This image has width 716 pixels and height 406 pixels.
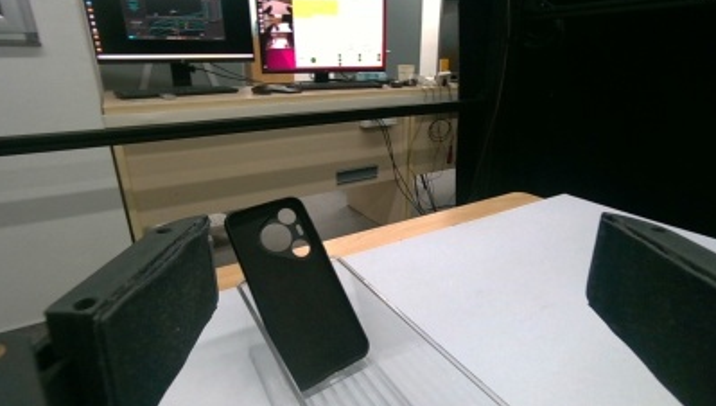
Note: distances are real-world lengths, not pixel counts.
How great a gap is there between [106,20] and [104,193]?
693 mm

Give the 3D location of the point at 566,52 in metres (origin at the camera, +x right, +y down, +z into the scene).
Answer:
(0.785, -0.565, 1.456)

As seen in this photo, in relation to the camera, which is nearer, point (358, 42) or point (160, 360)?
point (160, 360)

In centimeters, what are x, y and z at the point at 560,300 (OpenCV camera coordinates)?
(22.7, 10.9, 43.1)

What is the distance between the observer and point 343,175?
1.74 meters

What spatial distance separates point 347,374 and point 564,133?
1.53 m

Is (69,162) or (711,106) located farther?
(69,162)

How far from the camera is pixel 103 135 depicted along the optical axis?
3.157 feet

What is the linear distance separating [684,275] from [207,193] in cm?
153.4

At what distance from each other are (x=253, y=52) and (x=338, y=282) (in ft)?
5.37

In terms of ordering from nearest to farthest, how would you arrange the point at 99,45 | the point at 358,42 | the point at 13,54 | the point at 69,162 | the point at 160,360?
the point at 160,360
the point at 13,54
the point at 69,162
the point at 99,45
the point at 358,42

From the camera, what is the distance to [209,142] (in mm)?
1411

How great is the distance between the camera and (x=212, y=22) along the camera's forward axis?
5.352 feet

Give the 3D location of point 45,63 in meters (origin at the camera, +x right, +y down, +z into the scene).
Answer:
(-0.869, -0.387, 1.082)

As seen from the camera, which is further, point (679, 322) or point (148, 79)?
point (148, 79)

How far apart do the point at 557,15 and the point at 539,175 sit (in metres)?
0.64

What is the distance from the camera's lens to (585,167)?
4.874 feet

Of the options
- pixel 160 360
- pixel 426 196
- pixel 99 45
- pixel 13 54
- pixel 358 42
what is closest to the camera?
pixel 160 360

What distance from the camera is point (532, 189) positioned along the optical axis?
1.75 metres

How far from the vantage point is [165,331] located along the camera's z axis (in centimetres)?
7.1

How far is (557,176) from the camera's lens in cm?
161.5

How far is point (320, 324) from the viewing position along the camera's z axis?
1.127ft

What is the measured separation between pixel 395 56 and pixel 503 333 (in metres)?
4.08
